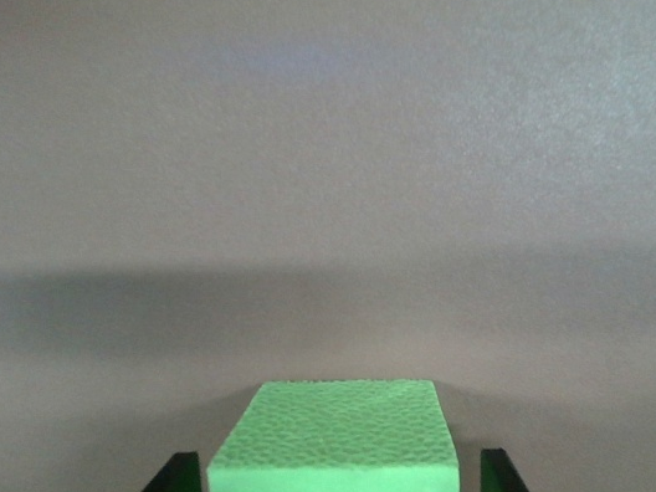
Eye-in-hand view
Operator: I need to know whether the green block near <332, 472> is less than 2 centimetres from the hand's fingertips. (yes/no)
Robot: No.
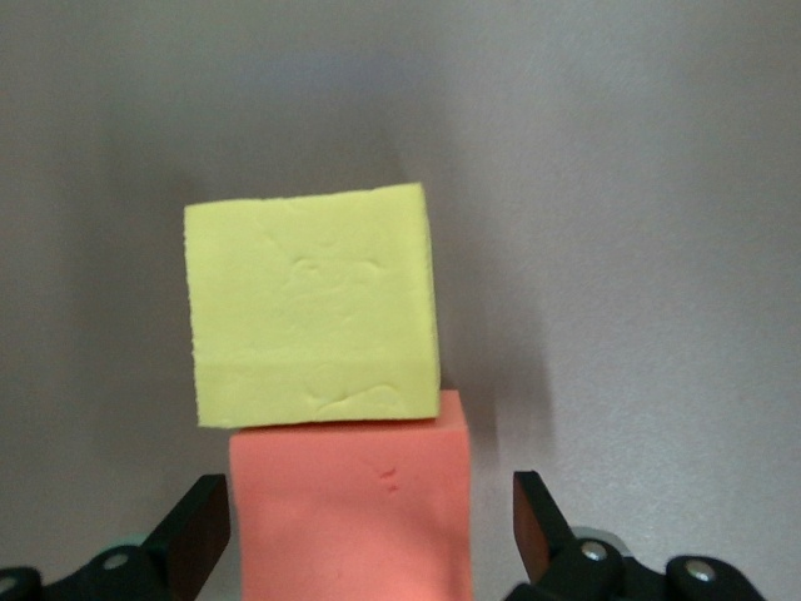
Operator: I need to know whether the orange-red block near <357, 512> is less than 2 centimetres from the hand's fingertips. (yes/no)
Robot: No.
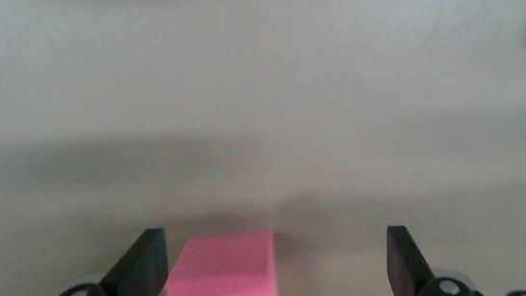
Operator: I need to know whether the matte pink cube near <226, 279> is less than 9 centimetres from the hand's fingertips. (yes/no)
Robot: Yes.
